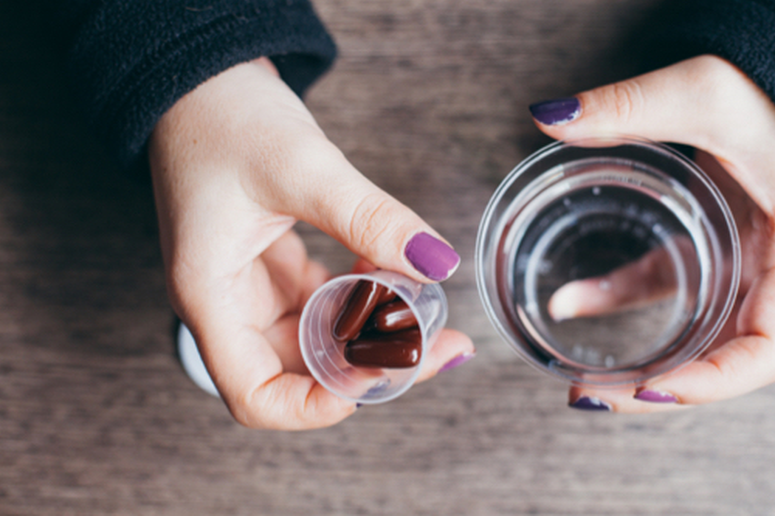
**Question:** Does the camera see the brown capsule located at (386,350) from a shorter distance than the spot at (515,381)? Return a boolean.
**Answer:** true

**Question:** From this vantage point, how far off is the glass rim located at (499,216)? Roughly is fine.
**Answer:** 20 cm

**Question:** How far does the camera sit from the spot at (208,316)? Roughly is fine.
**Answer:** 17 cm

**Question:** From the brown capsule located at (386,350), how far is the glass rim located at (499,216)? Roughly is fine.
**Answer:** 6 cm

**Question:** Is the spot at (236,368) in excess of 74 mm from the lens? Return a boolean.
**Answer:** true

